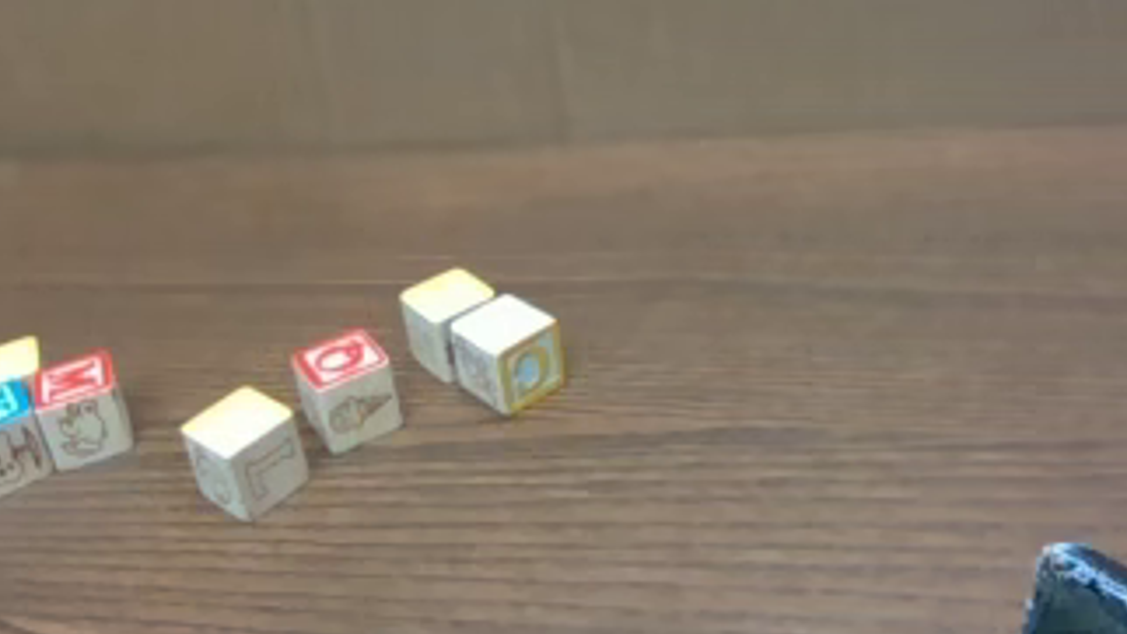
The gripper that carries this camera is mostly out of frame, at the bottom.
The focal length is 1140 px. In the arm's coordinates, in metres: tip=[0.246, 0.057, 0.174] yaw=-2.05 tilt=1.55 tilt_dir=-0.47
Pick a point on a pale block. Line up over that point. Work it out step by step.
Pale block: at (246, 453)
Going straight down, the gripper lands: below the picture
Gap right in the picture ≈ -0.104 m
Gap up in the picture ≈ 0.240 m
Picture right, in the arm's axes = (cos(yaw), sin(yaw)) = (cos(-2.05), sin(-2.05)) = (-0.461, -0.887)
Picture up, in the arm's axes = (-sin(yaw), cos(yaw)) = (0.887, -0.461)
Move = gap right * picture right + gap up * picture up = -0.104 * (-0.461, -0.887) + 0.240 * (0.887, -0.461) = (0.261, -0.018) m
Target = tip + move = (0.246, 0.057) + (0.261, -0.018) = (0.507, 0.039) m
Length of the move = sqrt(0.261^2 + (-0.018)^2) = 0.262 m
Lined up already (within 0.02 m)? 0.262 >= 0.02, so no
